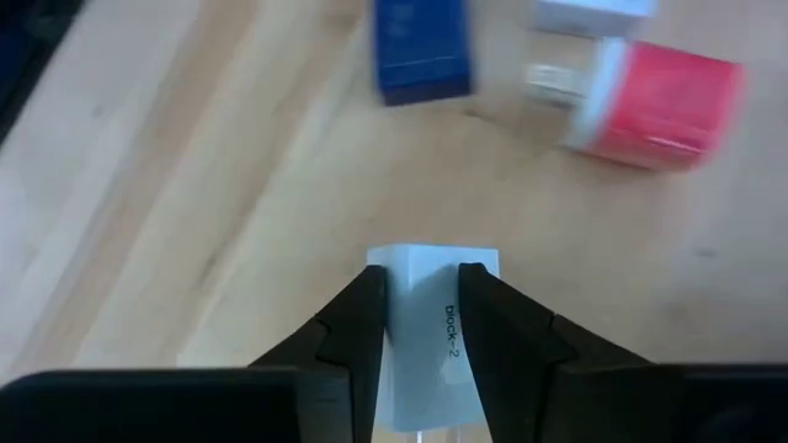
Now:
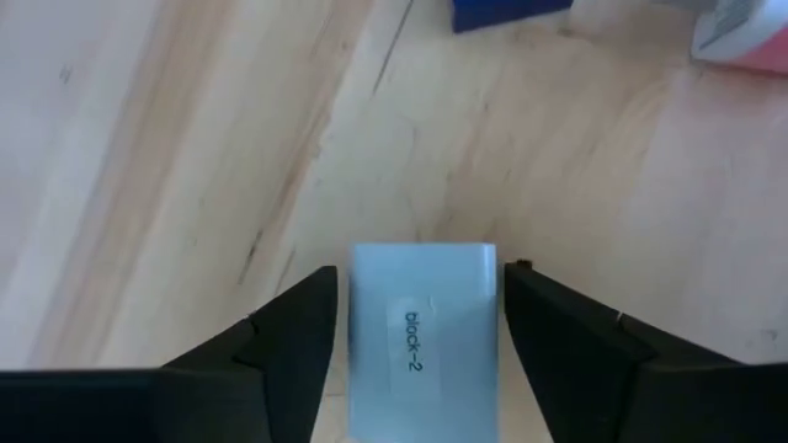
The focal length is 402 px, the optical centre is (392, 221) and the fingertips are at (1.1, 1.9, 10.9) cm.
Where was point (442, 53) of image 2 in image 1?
[374, 122]
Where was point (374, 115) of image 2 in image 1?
[317, 165]
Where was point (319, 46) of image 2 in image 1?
[285, 104]
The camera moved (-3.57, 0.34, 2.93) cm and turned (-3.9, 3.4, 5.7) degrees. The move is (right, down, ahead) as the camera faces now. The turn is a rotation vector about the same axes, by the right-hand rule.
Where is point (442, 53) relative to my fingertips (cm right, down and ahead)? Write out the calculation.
Match in image 1: (374, 122)
Lens distortion: small
With the camera's turn undone = (374, 122) rotated by (3.9, -3.4, -5.7) degrees = (338, 95)
Disparity in x = 338 - 442 = -104 px
Pixels from centre = 338 - 392 = -54 px
Depth = (focal length * move right - pixels from centre * move ahead) / disparity = (402 * (-3.57) - (-54) * 2.93) / (-104) = (-1435.14 - (-158.22)) / (-104) = -1276.92 / (-104) = 12.3 cm
Right of the camera = (x - centre x) * depth / focal length = (442 - 392) * 12.3 / 402 = 1.5 cm
Down from the camera = (y - centre y) * depth / focal length = (53 - 221) * 12.3 / 402 = -5.1 cm
From the fingertips = (right, down, depth) - fingertips = (1.5, -5.1, 12.3) - (1.1, 1.9, 10.9) = (0.4, -7.0, 1.4) cm
Would the fingertips close on that exact spot? no
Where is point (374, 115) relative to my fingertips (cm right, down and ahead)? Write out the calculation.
Match in image 1: (317, 165)
Lens distortion: small
With the camera's turn undone = (317, 165) rotated by (3.9, -3.4, -5.7) degrees = (284, 145)
Disparity in x = 284 - 374 = -90 px
Pixels from centre = 284 - 392 = -108 px
Depth = (focal length * move right - pixels from centre * move ahead) / disparity = (402 * (-3.57) - (-108) * 2.93) / (-90) = (-1435.14 - (-316.44)) / (-90) = -1118.7 / (-90) = 12.4 cm
Right of the camera = (x - centre x) * depth / focal length = (374 - 392) * 12.4 / 402 = -0.6 cm
Down from the camera = (y - centre y) * depth / focal length = (115 - 221) * 12.4 / 402 = -3.3 cm
From the fingertips = (right, down, depth) - fingertips = (-0.6, -3.3, 12.4) - (1.1, 1.9, 10.9) = (-1.7, -5.2, 1.5) cm
Would the fingertips close on that exact spot? no
